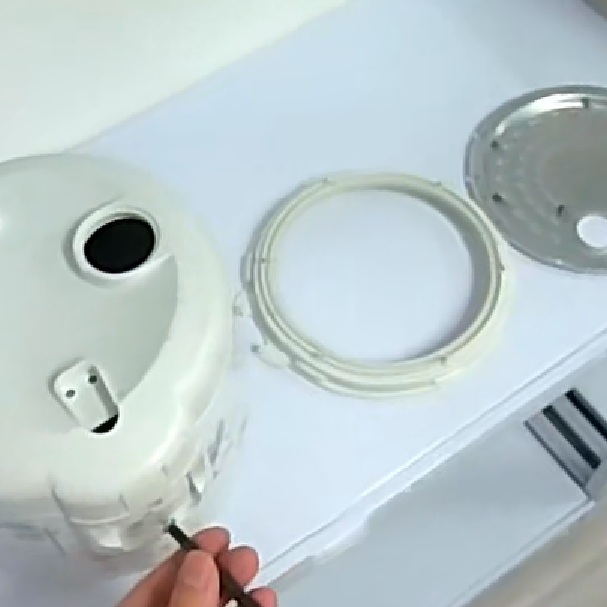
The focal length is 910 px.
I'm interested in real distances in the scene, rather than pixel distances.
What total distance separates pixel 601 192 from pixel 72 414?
0.494 m

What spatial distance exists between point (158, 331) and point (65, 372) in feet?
0.166

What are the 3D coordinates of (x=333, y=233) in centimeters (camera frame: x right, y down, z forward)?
(2.4, -5.8, 74.6)

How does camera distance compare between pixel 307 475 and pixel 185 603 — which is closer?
pixel 185 603

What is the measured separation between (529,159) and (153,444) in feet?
1.484

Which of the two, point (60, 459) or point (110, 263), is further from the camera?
point (110, 263)

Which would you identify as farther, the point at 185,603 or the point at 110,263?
the point at 110,263

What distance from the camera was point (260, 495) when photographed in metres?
0.662

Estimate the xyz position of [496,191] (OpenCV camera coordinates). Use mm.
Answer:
(158, -92, 751)

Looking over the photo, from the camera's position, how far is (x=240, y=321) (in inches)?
27.51

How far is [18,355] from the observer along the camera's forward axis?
17.88 inches

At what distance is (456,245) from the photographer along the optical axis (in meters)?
0.727

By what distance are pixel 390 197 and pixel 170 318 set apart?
0.323 metres

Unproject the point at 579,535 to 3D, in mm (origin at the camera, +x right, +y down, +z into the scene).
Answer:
(485, 408, 1634)

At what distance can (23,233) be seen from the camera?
0.501 meters

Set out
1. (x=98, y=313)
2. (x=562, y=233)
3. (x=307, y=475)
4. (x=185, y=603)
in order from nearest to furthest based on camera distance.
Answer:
(x=185, y=603) < (x=98, y=313) < (x=307, y=475) < (x=562, y=233)

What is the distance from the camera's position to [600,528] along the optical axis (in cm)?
160.6

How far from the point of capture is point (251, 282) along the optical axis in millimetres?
702

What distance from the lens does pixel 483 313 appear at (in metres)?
0.686

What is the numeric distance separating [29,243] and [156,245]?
0.073m

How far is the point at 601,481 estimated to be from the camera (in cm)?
146.0

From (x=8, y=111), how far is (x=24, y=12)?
0.099 metres

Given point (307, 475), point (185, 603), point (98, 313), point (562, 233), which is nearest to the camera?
point (185, 603)
